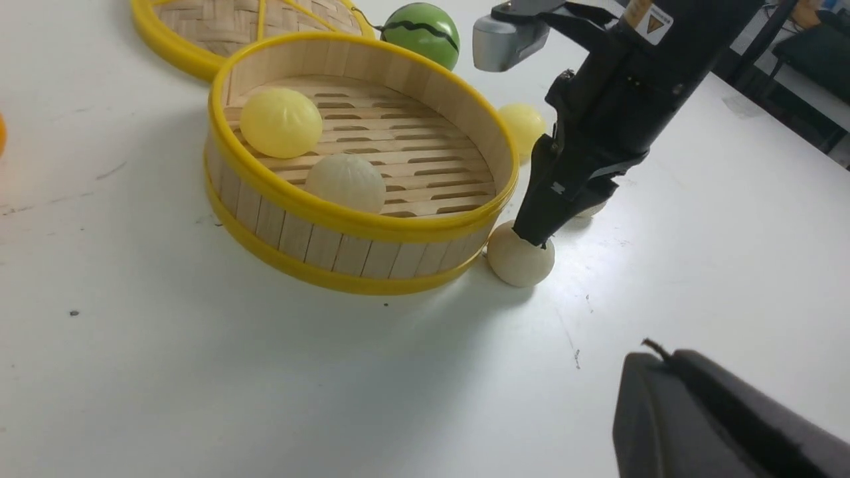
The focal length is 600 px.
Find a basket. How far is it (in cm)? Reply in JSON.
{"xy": [408, 118], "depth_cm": 50.6}
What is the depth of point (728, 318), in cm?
50.2
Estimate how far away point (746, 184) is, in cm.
67.7
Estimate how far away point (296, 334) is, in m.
0.360
